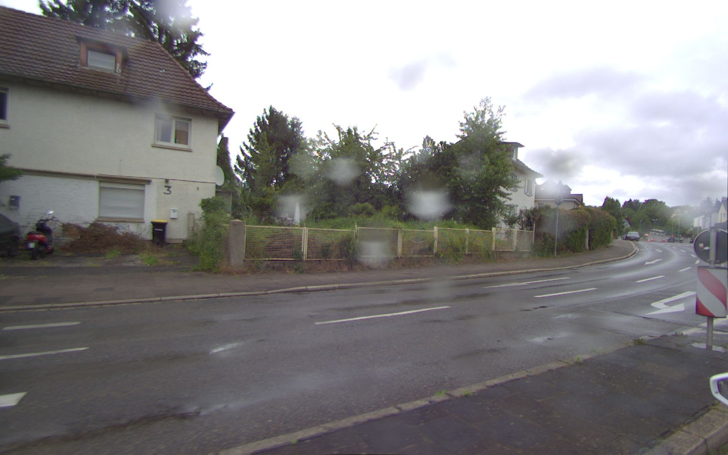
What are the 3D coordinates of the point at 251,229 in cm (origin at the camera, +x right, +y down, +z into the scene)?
(-358, -3, 1165)

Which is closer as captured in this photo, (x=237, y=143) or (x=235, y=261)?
(x=235, y=261)

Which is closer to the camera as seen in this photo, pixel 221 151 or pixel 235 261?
pixel 235 261

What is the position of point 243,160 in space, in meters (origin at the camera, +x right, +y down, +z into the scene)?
(-15.69, -8.43, 47.34)

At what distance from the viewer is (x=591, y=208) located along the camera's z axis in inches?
1018

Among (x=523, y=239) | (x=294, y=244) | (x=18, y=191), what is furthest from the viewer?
(x=523, y=239)

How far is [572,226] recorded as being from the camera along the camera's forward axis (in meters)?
23.2

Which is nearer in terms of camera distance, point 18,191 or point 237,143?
point 18,191

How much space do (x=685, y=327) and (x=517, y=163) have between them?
87.8 feet

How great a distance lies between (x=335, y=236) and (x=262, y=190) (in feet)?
12.8

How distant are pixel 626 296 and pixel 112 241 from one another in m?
15.7

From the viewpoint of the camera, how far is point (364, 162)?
100ft

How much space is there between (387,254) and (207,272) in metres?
6.31

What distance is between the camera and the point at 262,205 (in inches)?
603

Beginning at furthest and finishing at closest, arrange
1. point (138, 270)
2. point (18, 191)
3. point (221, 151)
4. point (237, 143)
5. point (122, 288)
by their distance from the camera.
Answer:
point (237, 143)
point (221, 151)
point (18, 191)
point (138, 270)
point (122, 288)

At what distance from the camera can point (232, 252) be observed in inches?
440

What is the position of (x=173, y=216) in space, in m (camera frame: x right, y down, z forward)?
(-8.18, -0.58, 15.81)

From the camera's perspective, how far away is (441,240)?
623 inches

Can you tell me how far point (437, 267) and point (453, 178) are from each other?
791cm

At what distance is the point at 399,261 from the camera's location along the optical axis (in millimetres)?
14302

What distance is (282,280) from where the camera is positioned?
981 cm

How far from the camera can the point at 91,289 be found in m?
8.05

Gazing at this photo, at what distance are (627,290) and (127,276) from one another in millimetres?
10402
